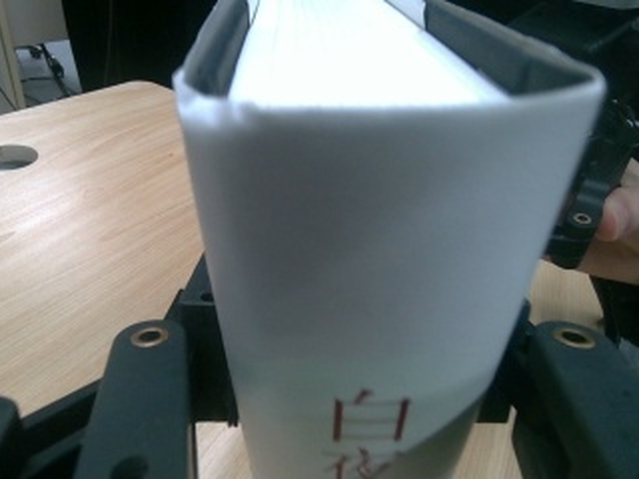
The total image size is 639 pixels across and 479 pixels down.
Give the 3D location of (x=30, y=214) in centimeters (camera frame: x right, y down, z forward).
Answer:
(-22.7, -2.0, 32.2)

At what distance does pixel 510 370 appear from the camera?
7.5cm

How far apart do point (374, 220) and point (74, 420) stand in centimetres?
5.6

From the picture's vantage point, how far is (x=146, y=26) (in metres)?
1.34

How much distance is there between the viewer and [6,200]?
0.33m

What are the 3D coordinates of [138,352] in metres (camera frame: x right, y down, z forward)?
(-0.028, 0.018, 0.065)

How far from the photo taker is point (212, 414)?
0.08m

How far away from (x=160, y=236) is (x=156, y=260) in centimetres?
2.9

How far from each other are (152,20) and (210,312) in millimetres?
1553

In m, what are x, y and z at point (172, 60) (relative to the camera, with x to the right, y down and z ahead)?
(-0.525, -0.639, 1.501)

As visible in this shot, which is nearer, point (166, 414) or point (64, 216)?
point (166, 414)

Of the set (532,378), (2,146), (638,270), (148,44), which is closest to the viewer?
(532,378)

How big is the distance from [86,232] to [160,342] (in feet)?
0.97

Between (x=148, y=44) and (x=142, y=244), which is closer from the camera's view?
(x=142, y=244)

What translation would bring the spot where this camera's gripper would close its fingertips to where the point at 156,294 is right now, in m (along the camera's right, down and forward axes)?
(-0.113, 0.031, 0.173)

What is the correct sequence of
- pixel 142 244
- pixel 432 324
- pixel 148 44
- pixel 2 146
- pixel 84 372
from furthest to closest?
pixel 148 44 > pixel 2 146 > pixel 142 244 > pixel 84 372 > pixel 432 324

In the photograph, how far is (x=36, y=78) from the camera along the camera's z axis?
5.705 feet

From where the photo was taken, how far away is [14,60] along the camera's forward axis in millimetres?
1323

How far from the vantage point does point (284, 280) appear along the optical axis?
47mm

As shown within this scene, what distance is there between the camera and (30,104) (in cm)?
156.0

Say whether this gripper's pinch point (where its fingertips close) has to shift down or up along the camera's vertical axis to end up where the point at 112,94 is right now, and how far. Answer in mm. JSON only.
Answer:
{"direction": "up", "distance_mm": 190}

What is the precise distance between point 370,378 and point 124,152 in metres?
0.43

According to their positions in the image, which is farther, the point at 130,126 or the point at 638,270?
the point at 130,126

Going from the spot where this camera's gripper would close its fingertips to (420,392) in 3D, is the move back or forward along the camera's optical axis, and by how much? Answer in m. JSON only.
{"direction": "back", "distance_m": 0.057}

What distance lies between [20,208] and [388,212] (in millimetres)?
375

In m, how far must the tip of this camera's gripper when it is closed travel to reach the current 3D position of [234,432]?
0.15

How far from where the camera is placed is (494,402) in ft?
0.26
